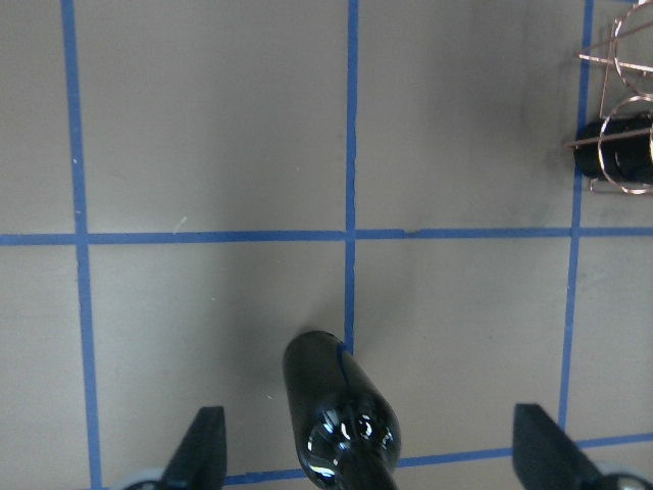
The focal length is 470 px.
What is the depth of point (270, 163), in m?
0.436
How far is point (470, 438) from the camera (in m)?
0.507
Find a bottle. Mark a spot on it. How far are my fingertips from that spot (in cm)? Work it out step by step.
Where the fingertips would meet: pixel (365, 416), depth ~ 16.0 cm
Bottle: pixel (345, 428), depth ~ 29.3 cm
Forward = object depth - fingertip depth = 29.3 - 16.0 = 13.3 cm
Right of the fingertips ~ -0.3 cm
Down from the fingertips ~ 5.6 cm
Straight-line distance = sqrt(forward**2 + right**2 + down**2) = sqrt(13.3**2 + (-0.3)**2 + 5.6**2) = 14.4 cm
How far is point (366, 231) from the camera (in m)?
0.459
